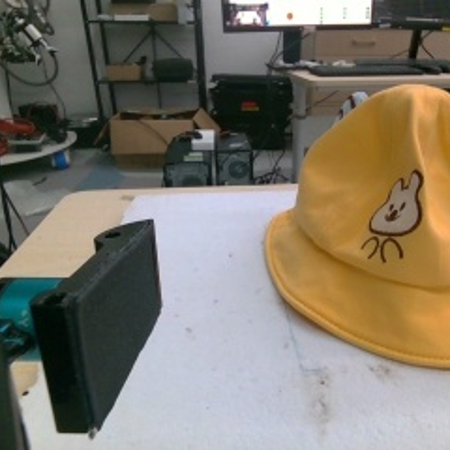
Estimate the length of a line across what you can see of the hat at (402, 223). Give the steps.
Actual size ≈ 16.0 cm
Endpoints: (371, 351), (435, 89)
Size in pixels = √((435 - 371)² + (351 - 89)²) = 270 px
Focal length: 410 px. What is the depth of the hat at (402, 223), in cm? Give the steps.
Distance from the camera = focal length · actual size / size in pixels = 410 · 16.0 / 270 = 24.3 cm
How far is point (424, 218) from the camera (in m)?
0.22
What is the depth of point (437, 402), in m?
0.20
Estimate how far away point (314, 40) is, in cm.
239.2
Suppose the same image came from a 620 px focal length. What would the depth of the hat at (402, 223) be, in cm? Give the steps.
Distance from the camera = focal length · actual size / size in pixels = 620 · 16.0 / 270 = 36.7 cm
